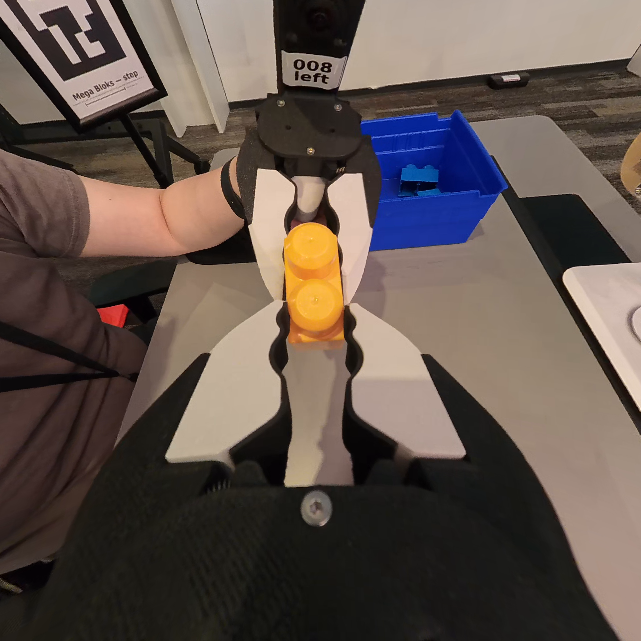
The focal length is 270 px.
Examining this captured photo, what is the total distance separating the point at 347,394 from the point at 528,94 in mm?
3203

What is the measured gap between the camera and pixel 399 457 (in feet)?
0.210

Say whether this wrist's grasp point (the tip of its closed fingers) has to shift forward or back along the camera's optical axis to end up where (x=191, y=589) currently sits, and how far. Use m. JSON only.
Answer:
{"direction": "back", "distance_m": 0.104}

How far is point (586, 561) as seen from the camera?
0.233 meters

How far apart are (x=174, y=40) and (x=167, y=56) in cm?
11.8

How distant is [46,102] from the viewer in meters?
2.190

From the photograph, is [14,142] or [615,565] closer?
[615,565]

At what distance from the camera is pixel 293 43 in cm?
15.0

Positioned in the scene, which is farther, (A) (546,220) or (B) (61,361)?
(A) (546,220)

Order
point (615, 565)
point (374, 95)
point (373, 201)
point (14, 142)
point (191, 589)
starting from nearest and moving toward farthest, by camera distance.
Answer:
point (191, 589) → point (373, 201) → point (615, 565) → point (14, 142) → point (374, 95)

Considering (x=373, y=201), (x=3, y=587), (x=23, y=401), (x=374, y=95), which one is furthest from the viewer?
(x=374, y=95)

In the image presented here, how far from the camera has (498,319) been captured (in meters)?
0.358

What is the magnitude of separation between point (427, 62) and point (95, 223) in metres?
2.931

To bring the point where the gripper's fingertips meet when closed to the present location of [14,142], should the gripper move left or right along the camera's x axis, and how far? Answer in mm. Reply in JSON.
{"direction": "left", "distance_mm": 1643}

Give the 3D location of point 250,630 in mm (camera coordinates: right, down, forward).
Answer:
(-10, 43, 37)

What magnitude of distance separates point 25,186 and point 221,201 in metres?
0.199

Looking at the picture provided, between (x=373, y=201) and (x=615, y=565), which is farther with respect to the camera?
(x=615, y=565)

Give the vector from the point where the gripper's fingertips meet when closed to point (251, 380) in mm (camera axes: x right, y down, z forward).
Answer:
(-20, 25, -62)

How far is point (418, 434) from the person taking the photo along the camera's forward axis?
0.222 ft

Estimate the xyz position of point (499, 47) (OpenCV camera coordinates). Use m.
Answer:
(1.408, -2.143, 2.114)

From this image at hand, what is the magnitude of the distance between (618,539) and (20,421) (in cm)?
58.4

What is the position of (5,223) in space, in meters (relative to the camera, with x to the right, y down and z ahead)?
(-0.331, -0.102, 0.282)

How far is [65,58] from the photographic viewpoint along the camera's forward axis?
1.918 ft

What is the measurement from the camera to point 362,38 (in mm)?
2064

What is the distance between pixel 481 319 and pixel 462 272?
8.2 cm

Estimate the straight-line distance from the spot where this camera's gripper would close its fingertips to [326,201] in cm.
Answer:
8.5

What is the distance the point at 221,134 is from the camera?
2232 millimetres
